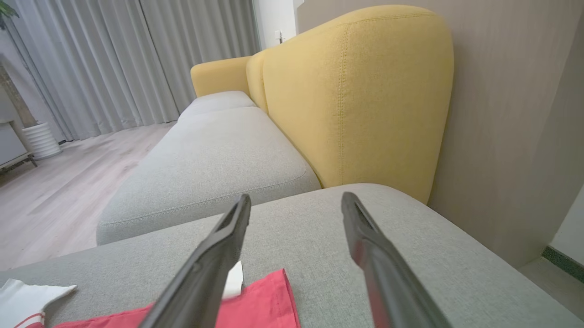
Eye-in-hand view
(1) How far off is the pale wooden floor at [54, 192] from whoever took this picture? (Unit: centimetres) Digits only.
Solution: 152.5
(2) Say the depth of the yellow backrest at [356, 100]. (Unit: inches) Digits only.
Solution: 18.0
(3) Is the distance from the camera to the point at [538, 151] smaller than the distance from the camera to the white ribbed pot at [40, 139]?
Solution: yes
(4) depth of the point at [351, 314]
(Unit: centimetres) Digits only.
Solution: 21.1
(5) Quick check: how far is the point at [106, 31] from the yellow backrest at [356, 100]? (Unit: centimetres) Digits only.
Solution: 364.1
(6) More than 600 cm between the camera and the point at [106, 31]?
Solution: no
